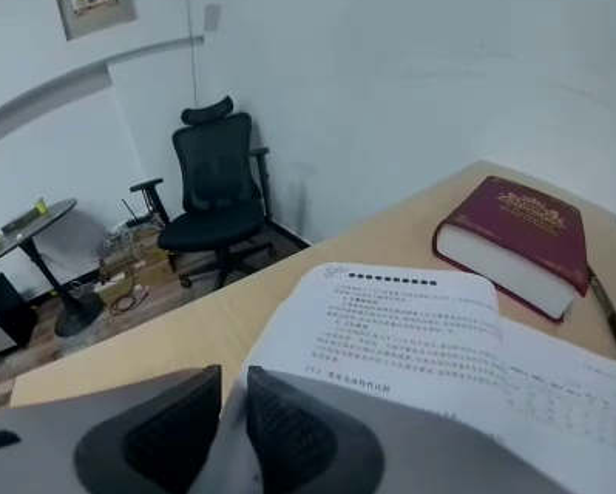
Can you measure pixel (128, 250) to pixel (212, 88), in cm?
roughly 124.2 cm
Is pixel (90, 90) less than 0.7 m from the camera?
No
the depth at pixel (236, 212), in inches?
About 45.5 in from the camera.
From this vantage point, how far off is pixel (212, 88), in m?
The camera is 1.310 m from pixel (212, 88).
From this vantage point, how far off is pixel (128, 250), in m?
Approximately 1.199 m.
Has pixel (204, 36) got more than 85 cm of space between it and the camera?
Yes
